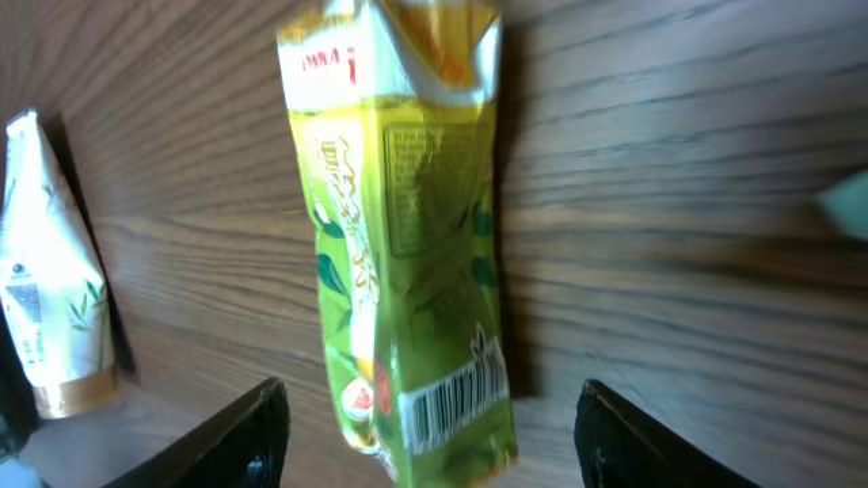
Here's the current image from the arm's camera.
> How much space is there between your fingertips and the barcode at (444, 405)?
Around 25mm to the barcode at (444, 405).
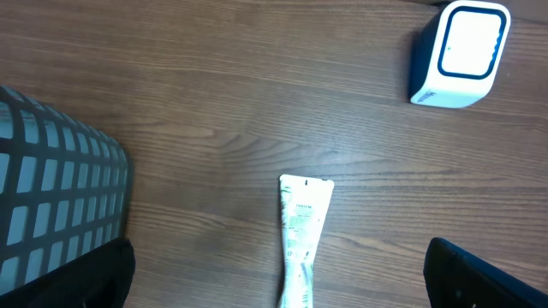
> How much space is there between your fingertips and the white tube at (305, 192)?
Around 300mm to the white tube at (305, 192).
